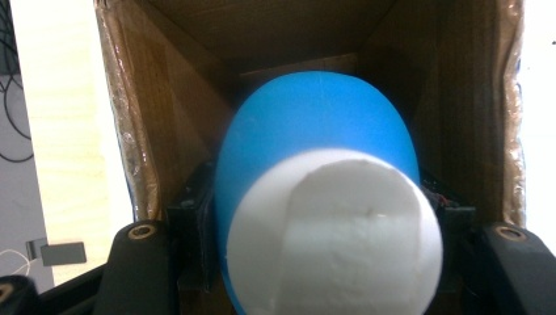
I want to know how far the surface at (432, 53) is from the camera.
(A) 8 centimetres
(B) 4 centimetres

(A)

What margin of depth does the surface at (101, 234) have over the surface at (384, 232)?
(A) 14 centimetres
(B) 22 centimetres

(B)

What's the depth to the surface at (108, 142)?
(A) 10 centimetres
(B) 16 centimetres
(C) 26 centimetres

(C)

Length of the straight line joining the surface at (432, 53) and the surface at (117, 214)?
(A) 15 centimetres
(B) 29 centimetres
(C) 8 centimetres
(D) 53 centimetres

(B)

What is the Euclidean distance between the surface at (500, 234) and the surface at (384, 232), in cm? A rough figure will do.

3 centimetres

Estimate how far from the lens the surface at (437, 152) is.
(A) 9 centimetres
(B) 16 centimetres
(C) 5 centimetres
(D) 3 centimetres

(A)

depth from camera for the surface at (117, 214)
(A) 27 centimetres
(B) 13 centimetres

(A)

